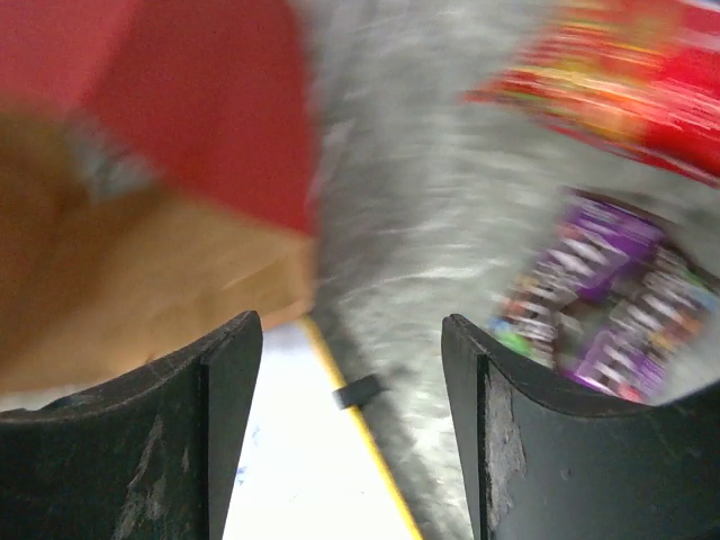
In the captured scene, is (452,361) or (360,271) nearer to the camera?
(452,361)

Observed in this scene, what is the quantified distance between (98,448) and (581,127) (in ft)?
0.85

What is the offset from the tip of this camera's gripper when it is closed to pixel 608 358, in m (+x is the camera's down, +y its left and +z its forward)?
(0.031, -0.128, 0.080)

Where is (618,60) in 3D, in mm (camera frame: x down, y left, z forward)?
(-106, -128, 224)

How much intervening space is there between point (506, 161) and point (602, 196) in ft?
0.22

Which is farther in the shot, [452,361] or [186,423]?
[452,361]

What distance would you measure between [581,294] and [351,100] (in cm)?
22.4

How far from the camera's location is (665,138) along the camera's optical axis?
21.4 centimetres

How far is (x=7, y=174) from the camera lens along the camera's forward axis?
1.255ft

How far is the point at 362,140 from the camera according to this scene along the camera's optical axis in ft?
1.12

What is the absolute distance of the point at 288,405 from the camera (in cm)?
28.3

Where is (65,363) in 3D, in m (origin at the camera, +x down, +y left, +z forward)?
(0.068, 0.213, 0.307)

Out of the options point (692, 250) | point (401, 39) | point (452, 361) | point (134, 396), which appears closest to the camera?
point (134, 396)

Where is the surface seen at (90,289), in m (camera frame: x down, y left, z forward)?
(0.018, 0.222, 0.350)

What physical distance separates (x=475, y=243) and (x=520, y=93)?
0.316ft

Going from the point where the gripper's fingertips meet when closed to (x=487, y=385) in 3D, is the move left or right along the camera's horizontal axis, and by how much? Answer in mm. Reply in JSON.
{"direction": "right", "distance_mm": 28}

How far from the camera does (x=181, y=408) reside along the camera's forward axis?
8.6 centimetres

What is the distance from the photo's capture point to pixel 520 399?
0.245 feet

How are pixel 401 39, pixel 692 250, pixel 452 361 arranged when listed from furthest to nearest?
1. pixel 401 39
2. pixel 692 250
3. pixel 452 361

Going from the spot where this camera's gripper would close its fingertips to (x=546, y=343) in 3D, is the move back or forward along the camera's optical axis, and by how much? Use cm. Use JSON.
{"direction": "forward", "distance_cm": 9.9}

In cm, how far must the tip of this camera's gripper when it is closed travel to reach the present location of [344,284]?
18.1

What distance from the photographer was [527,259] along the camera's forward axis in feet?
0.93

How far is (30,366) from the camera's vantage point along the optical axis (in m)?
0.30

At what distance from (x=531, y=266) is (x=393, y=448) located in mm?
152

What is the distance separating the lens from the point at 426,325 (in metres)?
0.30

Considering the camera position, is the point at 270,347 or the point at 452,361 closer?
the point at 452,361

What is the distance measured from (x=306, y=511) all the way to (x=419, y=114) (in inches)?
10.88
